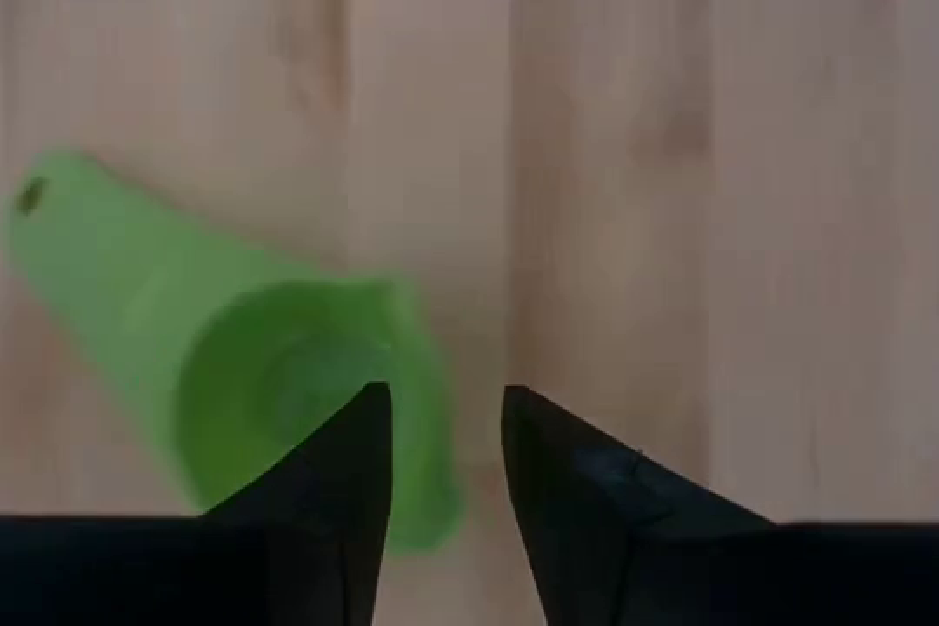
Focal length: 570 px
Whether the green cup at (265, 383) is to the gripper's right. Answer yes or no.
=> No
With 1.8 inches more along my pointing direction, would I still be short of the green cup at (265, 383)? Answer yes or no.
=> No
